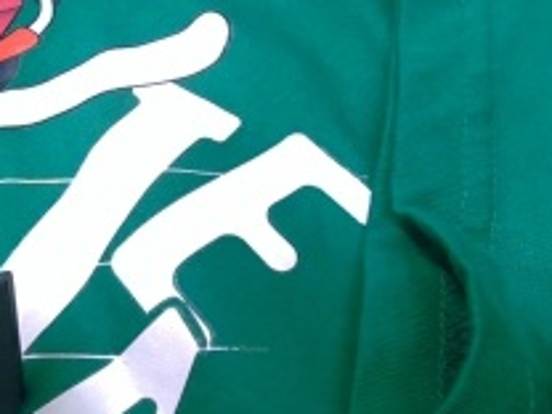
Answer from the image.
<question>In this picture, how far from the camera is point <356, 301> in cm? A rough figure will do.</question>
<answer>9 cm</answer>
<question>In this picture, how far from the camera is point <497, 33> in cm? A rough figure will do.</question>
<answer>12 cm</answer>
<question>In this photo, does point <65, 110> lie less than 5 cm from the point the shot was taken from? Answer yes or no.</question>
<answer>no</answer>
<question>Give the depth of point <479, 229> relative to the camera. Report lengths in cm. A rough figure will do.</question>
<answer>10 cm</answer>
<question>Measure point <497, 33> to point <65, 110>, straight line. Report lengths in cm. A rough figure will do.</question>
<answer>9 cm</answer>
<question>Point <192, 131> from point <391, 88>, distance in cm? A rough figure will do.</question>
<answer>4 cm</answer>
